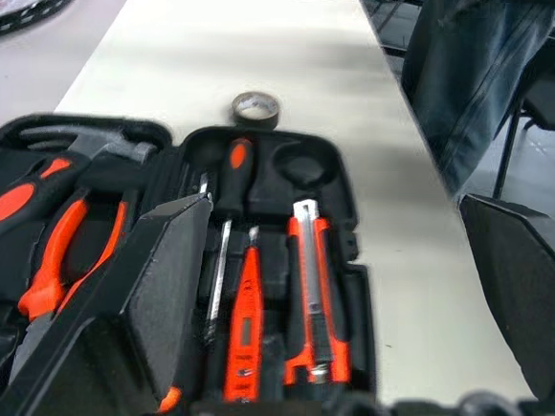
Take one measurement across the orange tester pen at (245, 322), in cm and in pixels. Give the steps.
True size ~ 1.8 cm
Edges: (232, 322), (263, 324)
Apparent size = sqrt((263 - 232)**2 + (324 - 322)**2) = 31 px
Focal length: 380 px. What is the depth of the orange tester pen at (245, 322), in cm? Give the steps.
Depth = focal length * true size / apparent size = 380 * 1.8 / 31 = 22.1 cm
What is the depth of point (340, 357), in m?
0.218
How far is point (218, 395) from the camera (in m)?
0.197
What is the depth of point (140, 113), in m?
0.371
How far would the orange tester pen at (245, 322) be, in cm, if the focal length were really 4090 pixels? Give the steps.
Depth = focal length * true size / apparent size = 4090 * 1.8 / 31 = 237.5 cm
